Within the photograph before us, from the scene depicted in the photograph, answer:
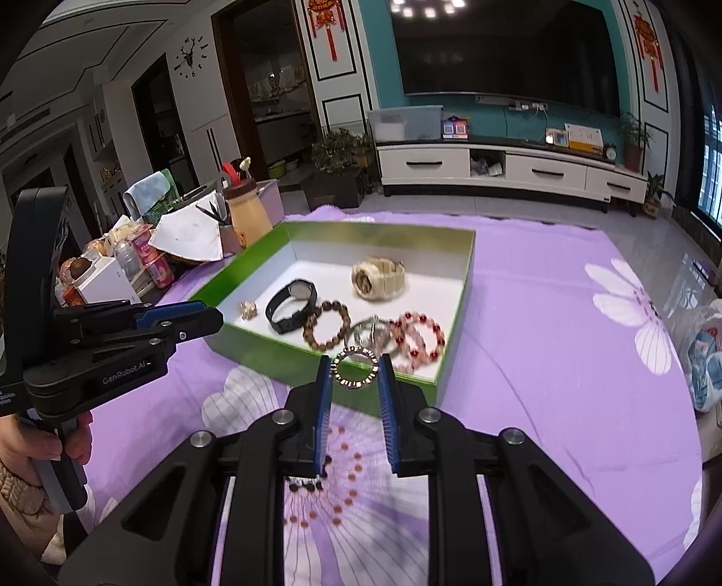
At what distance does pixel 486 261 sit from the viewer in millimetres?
362

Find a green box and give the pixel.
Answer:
(467,280)

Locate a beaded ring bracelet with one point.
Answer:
(355, 368)

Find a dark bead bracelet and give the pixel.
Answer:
(309, 335)

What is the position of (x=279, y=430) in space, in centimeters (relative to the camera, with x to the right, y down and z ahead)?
(-2.3, 4.0, 7.1)

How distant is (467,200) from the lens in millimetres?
1648

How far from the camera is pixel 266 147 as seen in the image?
2.757 meters

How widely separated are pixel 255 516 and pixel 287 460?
23 millimetres

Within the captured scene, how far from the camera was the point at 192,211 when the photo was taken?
52.0cm

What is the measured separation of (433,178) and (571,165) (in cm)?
97.5

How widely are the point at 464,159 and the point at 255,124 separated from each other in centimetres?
210.9

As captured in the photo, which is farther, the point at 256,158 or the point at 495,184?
the point at 256,158

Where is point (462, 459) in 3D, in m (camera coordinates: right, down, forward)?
(0.027, 0.042, 0.058)

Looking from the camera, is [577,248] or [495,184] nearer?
[577,248]

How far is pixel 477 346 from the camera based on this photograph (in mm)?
253

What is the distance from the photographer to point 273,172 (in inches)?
116.47

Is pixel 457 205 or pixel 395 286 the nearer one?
pixel 395 286

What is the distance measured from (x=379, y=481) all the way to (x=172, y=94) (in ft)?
12.040

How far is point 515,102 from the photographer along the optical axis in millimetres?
1347

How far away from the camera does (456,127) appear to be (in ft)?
4.884
